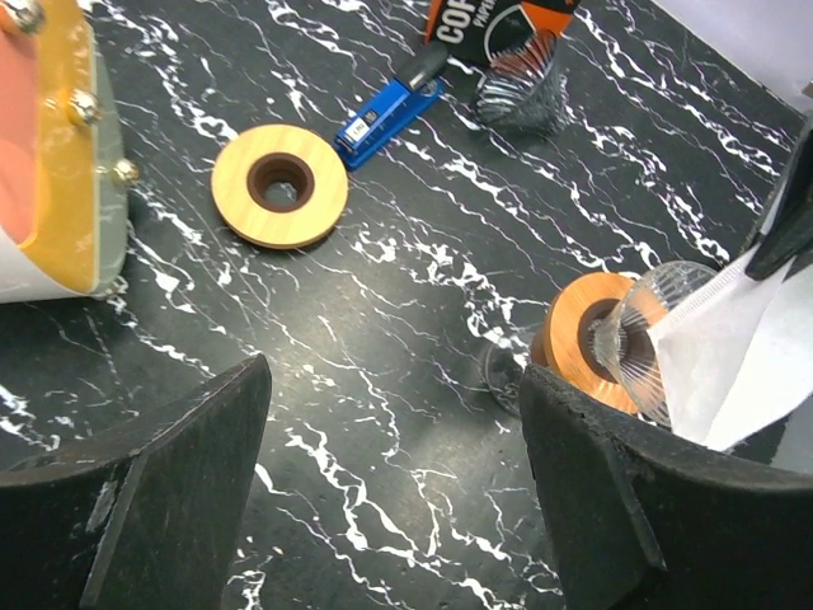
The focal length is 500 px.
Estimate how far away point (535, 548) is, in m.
0.437
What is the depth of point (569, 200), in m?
0.543
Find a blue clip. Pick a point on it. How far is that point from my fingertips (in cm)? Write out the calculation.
Where the fingertips would meet: at (391, 371), depth ≈ 14.9 cm
Blue clip: at (416, 88), depth ≈ 47.7 cm
Ahead = object depth - fingertip depth = 47.7 - 14.9 = 32.8 cm
Right of the fingertips ≈ 2.0 cm
Down from the fingertips ≈ -23.0 cm
Straight-line distance = √(ahead² + right² + down²) = √(32.8² + 2.0² + (-23.0)²) = 40.1 cm
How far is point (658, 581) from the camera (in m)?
0.069
